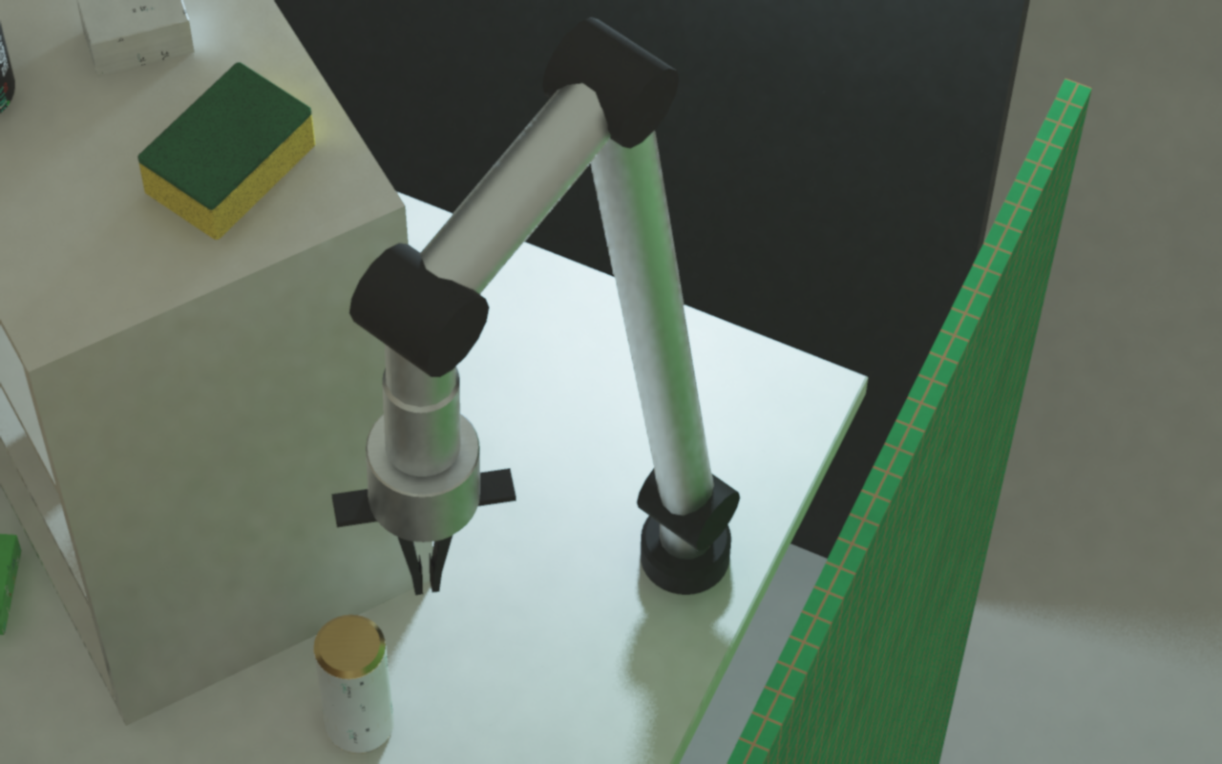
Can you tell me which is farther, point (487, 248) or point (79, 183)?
point (79, 183)

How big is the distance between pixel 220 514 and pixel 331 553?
15.0 centimetres

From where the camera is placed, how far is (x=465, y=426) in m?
1.945

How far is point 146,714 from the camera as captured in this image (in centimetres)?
242.8

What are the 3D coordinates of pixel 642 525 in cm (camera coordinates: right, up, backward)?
(2.5, -11.4, -248.8)

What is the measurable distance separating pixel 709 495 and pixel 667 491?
4.3cm

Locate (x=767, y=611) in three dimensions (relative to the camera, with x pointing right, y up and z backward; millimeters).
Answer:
(169, -248, -3405)

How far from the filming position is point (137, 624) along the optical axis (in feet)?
7.588

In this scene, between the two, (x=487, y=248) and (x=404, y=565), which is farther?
(x=404, y=565)

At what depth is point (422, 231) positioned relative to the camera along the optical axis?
267.5 centimetres

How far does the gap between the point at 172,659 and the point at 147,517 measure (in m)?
0.211

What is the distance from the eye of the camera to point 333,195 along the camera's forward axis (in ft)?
6.794

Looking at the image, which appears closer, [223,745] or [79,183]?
[79,183]

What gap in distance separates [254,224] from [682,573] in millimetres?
558

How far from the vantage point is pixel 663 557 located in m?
2.468

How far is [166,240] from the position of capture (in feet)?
6.727

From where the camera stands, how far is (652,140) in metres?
1.905

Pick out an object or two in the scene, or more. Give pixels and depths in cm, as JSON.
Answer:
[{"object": "can", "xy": [354, 683], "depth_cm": 231.0}]
